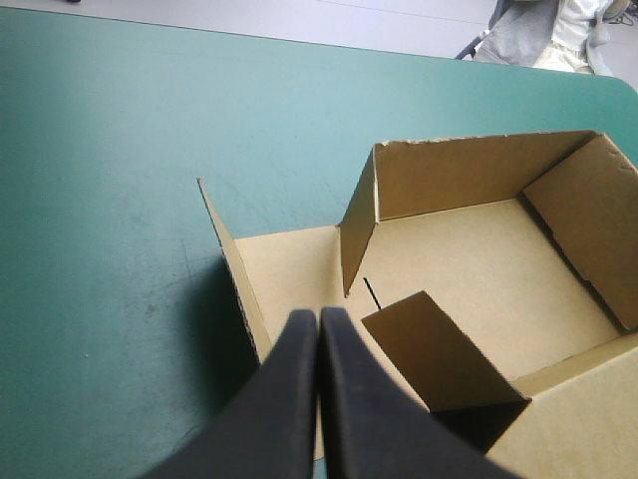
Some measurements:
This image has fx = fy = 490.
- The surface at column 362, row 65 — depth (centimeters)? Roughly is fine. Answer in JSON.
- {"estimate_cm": 68}
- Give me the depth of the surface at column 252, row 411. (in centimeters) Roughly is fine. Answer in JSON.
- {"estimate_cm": 7}
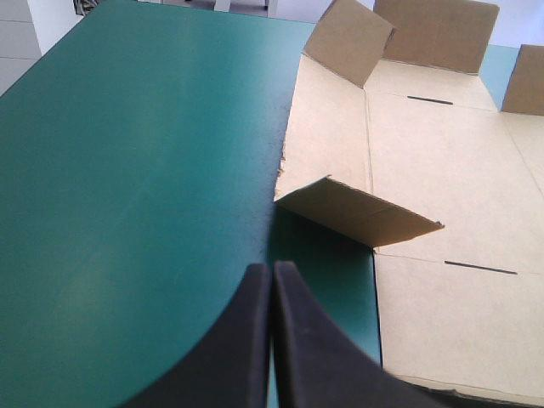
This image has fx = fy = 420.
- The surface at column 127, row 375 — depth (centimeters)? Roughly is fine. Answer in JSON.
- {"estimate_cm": 27}
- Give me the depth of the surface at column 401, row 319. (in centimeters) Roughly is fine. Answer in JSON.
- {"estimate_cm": 31}
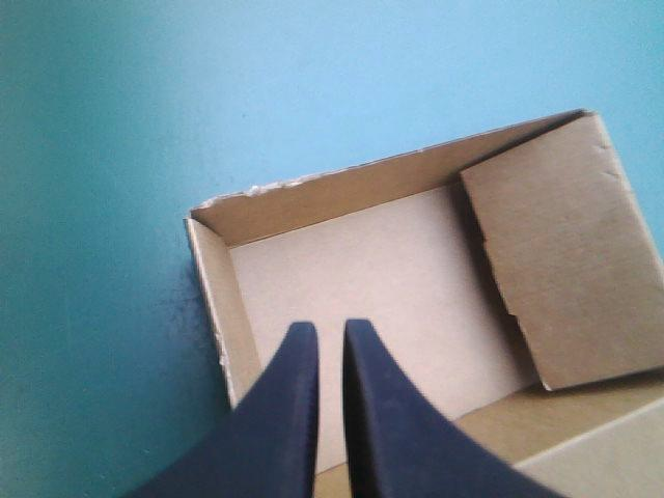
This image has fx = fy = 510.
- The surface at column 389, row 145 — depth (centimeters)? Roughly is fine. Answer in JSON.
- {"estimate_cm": 44}
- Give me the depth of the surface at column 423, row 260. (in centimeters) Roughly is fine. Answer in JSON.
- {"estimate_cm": 42}
